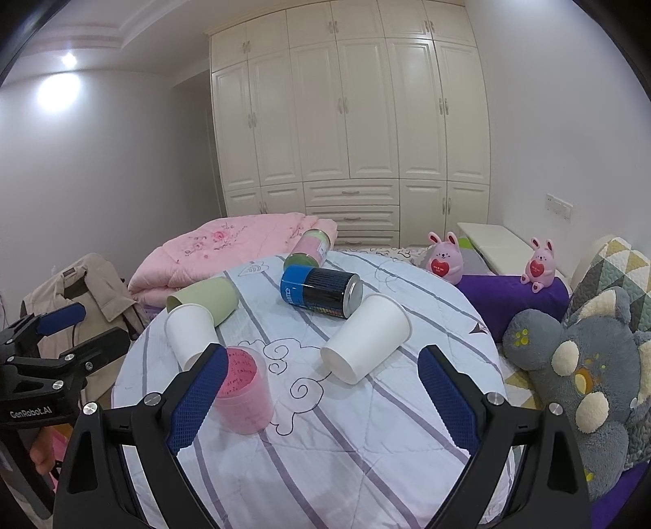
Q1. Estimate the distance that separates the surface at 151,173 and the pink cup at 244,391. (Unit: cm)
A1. 292.0

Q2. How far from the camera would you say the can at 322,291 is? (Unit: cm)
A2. 34.3

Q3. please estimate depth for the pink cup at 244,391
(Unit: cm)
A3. 17.8

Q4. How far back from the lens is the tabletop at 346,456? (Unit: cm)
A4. 17.5

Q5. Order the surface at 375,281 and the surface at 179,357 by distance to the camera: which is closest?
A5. surface at 179,357

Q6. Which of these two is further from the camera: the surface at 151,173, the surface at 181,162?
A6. surface at 181,162

